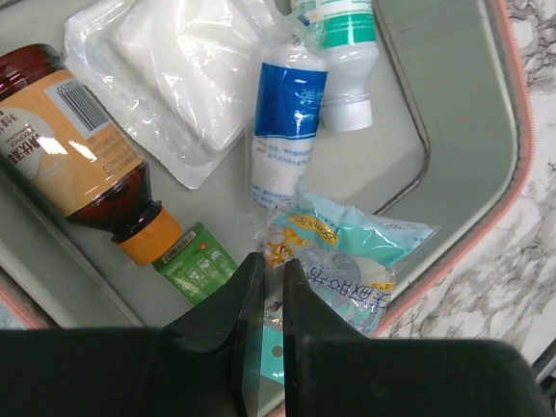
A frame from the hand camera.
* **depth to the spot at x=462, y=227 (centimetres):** 22
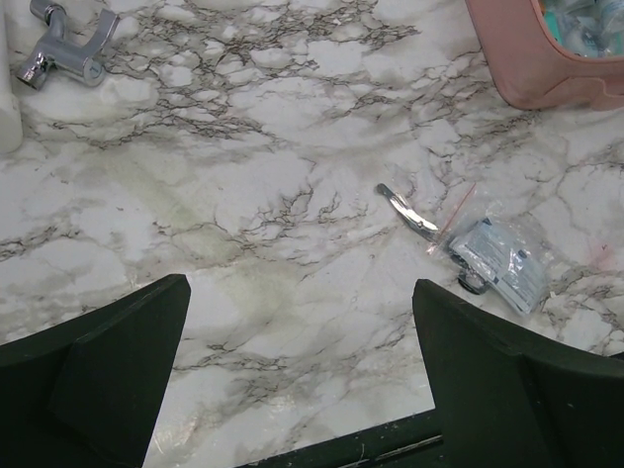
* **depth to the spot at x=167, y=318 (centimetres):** 13
